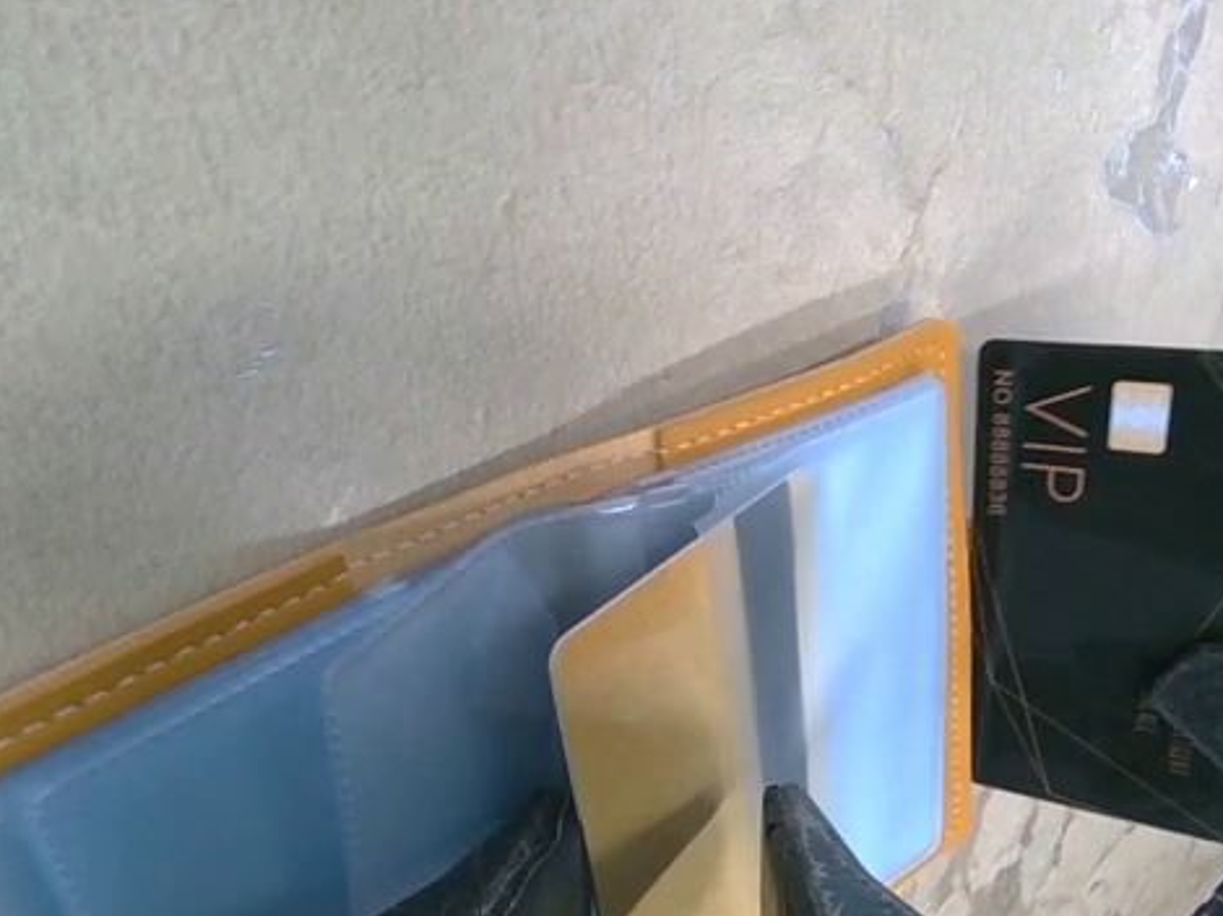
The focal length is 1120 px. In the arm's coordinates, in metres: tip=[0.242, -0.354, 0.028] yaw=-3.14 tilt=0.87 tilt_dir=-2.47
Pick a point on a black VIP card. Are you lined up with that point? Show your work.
Black VIP card: at (1148, 448)
Spot straight below the gripper: (656, 802)
Gap right in the image: about 0.081 m
Gap up in the image: about 0.042 m
Image right, in the arm's axes = (cos(yaw), sin(yaw)) = (cos(-3.14), sin(-3.14)) = (-1.000, -0.002)
Image up, in the arm's axes = (-sin(yaw), cos(yaw)) = (0.002, -1.000)
Move = gap right * image right + gap up * image up = 0.081 * (-1.000, -0.002) + 0.042 * (0.002, -1.000) = (-0.081, -0.042) m
Target = tip + move = (0.242, -0.354) + (-0.081, -0.042) = (0.161, -0.396) m
Distance to move = sqrt((-0.081)^2 + (-0.042)^2) = 0.091 m
Lined up (within 0.02 m)? 0.091 >= 0.02, so no
